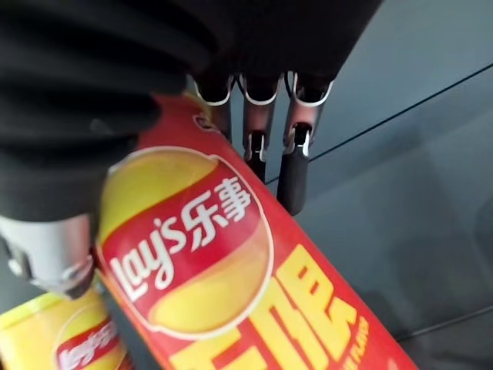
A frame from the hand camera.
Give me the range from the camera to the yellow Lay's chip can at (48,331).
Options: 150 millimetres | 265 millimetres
150 millimetres
